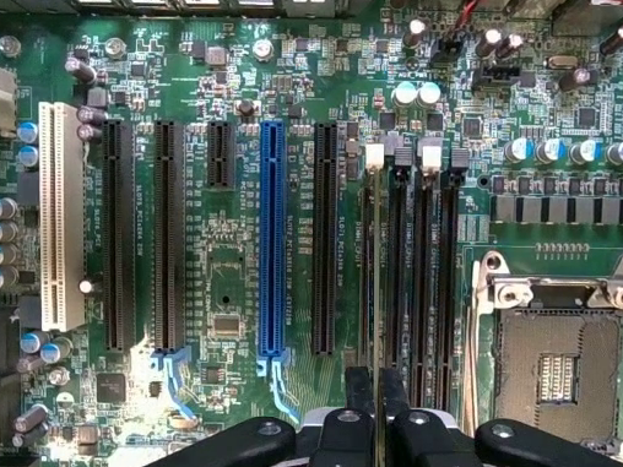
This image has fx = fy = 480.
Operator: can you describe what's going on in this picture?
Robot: a camera looks down on a green circuit board packed with long slots, capacitors and small chips. black gripper fingers reach in from the bottom edge, with a thin upright strip between them by the memory slots. an empty cpu socket with a metal frame sits at the lower right.
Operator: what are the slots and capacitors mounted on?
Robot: a green circuit board
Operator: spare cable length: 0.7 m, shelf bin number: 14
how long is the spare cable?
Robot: 0.7 m
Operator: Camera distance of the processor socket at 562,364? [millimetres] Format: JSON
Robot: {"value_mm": 189}
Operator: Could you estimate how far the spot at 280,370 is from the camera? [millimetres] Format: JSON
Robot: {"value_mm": 179}
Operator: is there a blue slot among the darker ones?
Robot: yes, there's one
